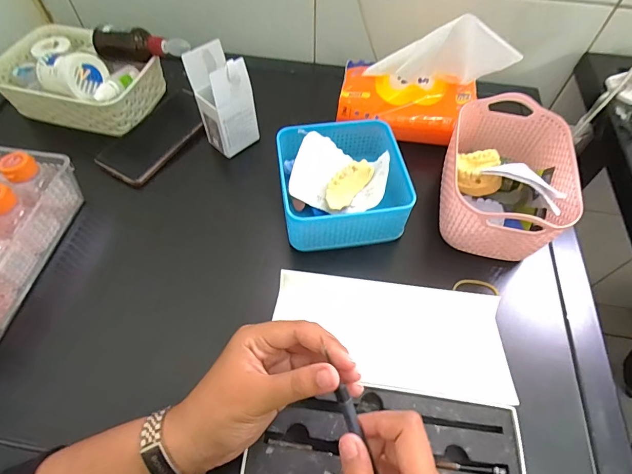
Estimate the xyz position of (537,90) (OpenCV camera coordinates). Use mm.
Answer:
(332, -220, 558)

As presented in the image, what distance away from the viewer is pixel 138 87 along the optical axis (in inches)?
18.91

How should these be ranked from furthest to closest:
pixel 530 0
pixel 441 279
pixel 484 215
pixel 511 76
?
pixel 511 76 > pixel 530 0 > pixel 441 279 > pixel 484 215

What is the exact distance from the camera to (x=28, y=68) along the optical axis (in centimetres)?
48.4

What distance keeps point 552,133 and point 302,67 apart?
1.191ft

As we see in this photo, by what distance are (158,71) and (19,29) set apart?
22.6cm

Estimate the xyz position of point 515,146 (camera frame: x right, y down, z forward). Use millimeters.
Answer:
(243, -109, 452)

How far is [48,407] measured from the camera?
39.5 centimetres

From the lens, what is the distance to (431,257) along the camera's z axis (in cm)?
45.0

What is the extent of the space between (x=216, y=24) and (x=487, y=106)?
496 millimetres

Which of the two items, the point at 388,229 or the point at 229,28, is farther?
the point at 229,28

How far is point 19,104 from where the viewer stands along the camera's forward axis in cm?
48.3

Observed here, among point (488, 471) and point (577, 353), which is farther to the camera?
point (577, 353)

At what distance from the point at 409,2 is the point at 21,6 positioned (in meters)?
0.555

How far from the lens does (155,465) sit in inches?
9.08

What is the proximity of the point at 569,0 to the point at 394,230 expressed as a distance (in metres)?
0.414

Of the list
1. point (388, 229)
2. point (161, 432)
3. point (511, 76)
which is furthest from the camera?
point (511, 76)

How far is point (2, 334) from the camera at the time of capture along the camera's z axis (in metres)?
0.348

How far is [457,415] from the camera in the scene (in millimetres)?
304

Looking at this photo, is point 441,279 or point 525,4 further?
point 525,4

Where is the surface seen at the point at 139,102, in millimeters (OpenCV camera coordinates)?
(-233, -177, 491)

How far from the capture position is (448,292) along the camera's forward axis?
0.386m

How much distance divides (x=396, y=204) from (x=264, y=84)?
0.293 metres
